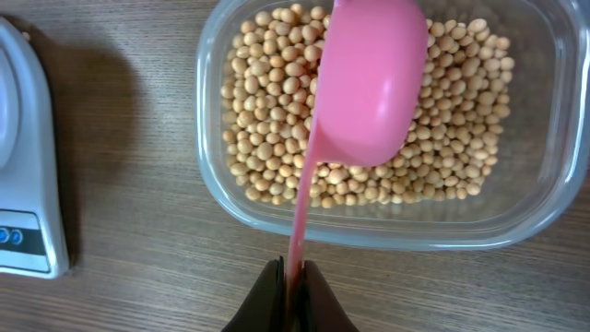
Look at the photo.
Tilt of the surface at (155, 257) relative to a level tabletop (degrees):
0
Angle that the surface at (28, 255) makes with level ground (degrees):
7
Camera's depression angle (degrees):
77
